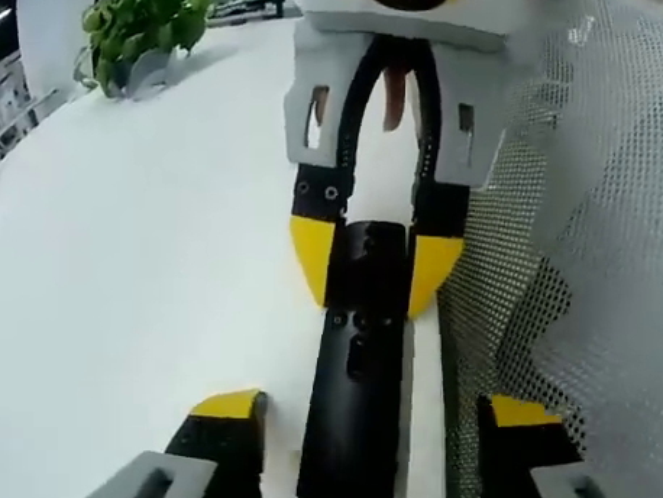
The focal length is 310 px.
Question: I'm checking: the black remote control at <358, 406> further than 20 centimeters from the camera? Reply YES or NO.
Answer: NO

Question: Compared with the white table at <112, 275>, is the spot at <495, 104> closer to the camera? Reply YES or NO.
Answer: YES

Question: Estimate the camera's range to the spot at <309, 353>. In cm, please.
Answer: 14.7

